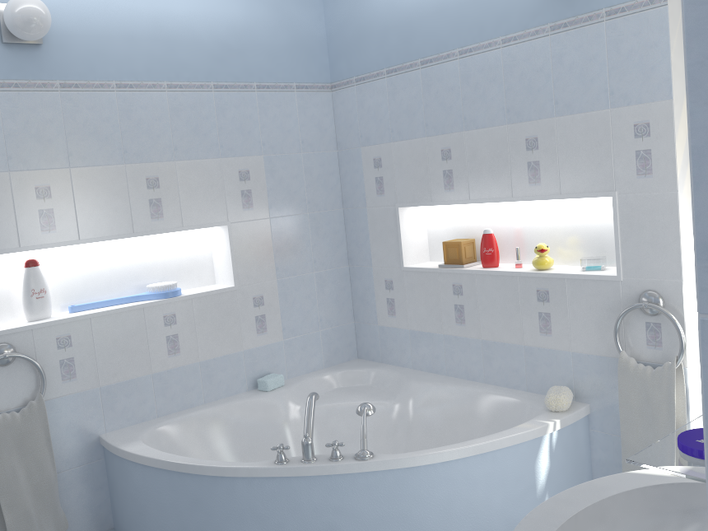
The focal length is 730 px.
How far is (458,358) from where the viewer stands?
3.67 metres

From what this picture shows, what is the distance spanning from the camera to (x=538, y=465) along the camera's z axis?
2926mm

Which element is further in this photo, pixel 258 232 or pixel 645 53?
pixel 258 232

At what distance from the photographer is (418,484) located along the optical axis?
2.75m

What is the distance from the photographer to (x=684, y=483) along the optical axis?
1.43 m

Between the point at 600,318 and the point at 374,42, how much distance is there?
1839 mm

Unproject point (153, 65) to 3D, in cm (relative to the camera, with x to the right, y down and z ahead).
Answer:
(-95, -95, 346)

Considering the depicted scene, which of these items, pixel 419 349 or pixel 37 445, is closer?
pixel 37 445

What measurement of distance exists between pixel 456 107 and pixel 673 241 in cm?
120

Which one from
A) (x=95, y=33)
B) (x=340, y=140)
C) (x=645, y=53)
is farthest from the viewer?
(x=340, y=140)

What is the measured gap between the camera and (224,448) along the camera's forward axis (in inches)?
141

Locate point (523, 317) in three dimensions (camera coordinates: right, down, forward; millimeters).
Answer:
(769, 235, 3320)

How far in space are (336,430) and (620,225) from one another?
1.75 m

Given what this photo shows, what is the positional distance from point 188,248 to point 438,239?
52.0 inches

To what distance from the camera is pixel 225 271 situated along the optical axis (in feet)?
12.5

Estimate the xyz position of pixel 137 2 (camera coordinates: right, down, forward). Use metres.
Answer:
(-1.02, -1.23, 3.40)

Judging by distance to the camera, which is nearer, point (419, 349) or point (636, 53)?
point (636, 53)

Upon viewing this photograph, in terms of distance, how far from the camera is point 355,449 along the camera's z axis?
371 cm

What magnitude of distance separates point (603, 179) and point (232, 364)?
2.03m

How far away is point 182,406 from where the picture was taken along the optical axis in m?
3.61

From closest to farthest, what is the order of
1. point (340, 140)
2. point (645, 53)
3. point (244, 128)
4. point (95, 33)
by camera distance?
point (645, 53) < point (95, 33) < point (244, 128) < point (340, 140)

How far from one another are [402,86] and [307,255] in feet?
3.46

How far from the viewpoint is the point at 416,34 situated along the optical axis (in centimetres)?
357
